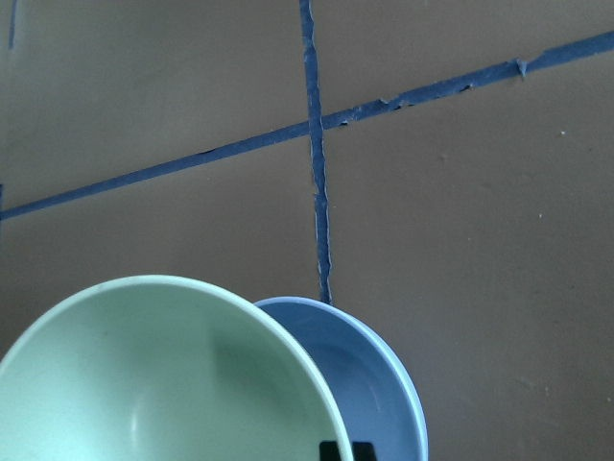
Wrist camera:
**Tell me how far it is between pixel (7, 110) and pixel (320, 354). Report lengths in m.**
approx 0.487 m

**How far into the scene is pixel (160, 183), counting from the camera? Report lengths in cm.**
The depth is 37.2 cm.

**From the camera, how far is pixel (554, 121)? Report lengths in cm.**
About 23.2 cm.

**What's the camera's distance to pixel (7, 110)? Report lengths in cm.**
That's 51.7 cm.

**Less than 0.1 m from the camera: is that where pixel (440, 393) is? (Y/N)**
N

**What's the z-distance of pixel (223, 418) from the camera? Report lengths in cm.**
Maybe 18.6 cm.

